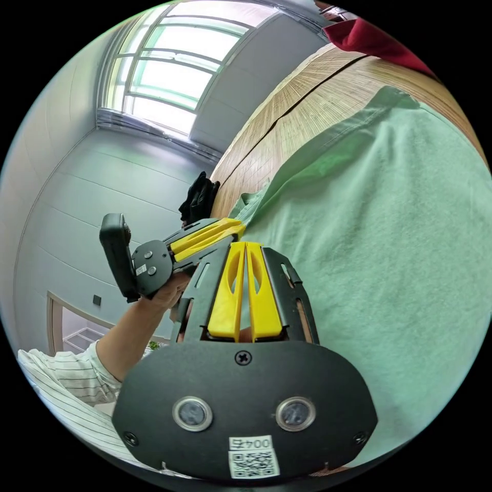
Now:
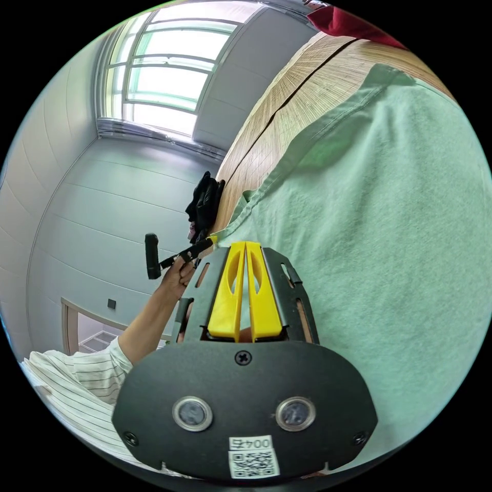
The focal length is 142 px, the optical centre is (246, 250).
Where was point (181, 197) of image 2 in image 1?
[174, 195]
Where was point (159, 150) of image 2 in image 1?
[155, 147]
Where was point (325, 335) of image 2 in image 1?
[328, 330]
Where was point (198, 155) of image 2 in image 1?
[193, 155]
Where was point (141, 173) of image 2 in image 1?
[135, 168]
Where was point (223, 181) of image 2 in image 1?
[218, 182]
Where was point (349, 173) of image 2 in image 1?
[350, 184]
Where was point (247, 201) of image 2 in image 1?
[245, 203]
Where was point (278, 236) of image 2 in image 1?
[279, 237]
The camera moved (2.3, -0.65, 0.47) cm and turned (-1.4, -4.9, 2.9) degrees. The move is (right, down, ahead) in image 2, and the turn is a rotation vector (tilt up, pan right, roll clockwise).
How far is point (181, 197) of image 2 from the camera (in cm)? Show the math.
Same point in image 1: (174, 195)
Lens distortion: too large to triangulate
Depth by eye: about 213.5 cm
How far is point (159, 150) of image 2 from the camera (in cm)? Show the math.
Same point in image 1: (155, 147)
Lens distortion: too large to triangulate
Depth by eye: about 204.6 cm
